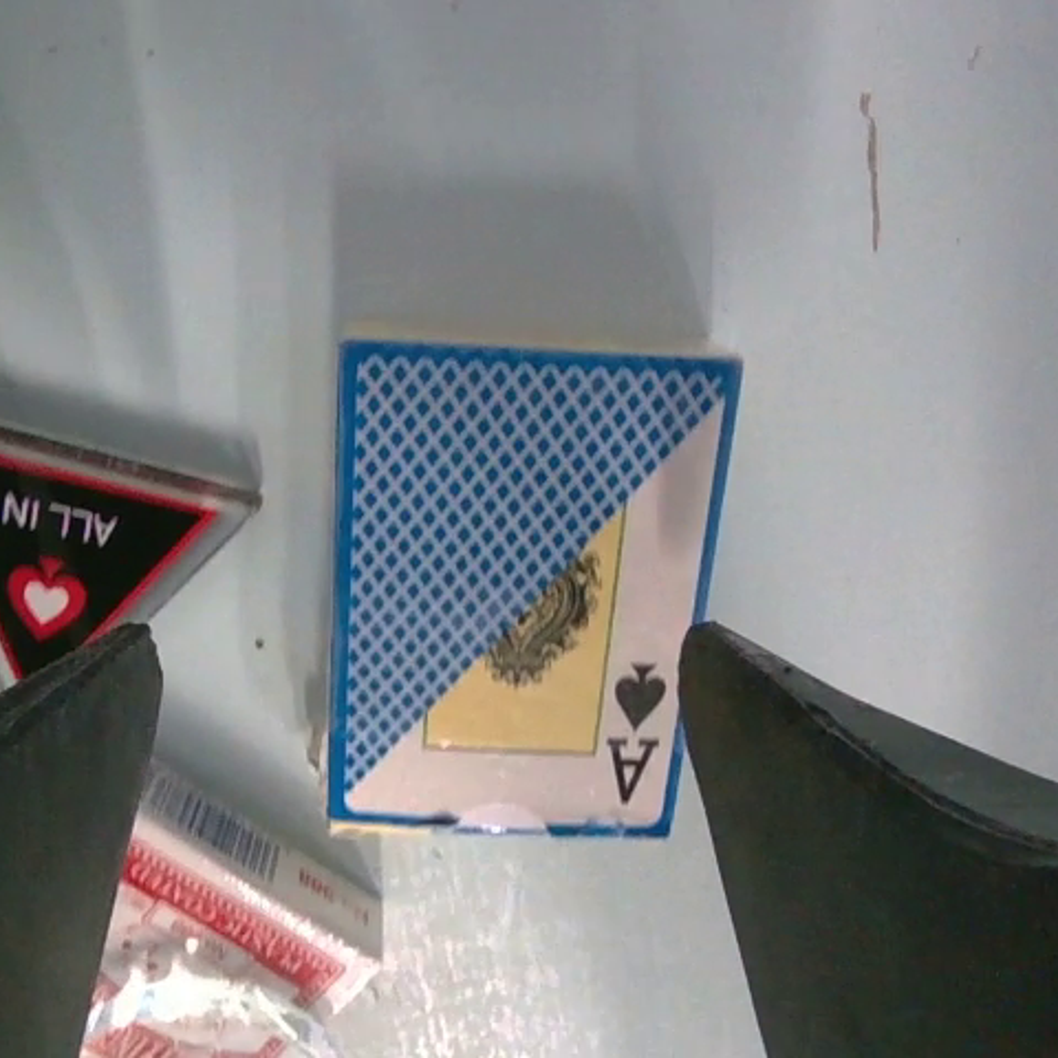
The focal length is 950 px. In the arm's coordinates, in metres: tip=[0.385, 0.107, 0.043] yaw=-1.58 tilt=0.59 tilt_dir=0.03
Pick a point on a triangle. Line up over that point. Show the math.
Triangle: at (69, 541)
Going straight down, the gripper lands at: (416, 611)
Gap right in the image ≈ -0.064 m
Gap up in the image ≈ 0.008 m
Image right, in the arm's axes = (cos(yaw), sin(yaw)) = (cos(-1.58), sin(-1.58)) = (-0.009, -1.000)
Image up, in the arm's axes = (-sin(yaw), cos(yaw)) = (1.000, -0.009)
Move = gap right × image right + gap up × image up = -0.064 × (-0.009, -1.000) + 0.008 × (1.000, -0.009) = (0.009, 0.064) m
Goal = tip + move = (0.385, 0.107) + (0.009, 0.064) = (0.394, 0.171) m
Distance to move = √(0.009² + 0.064²) = 0.065 m
Lined up before the move (within 0.02 m)? 0.065 ≥ 0.02, so no
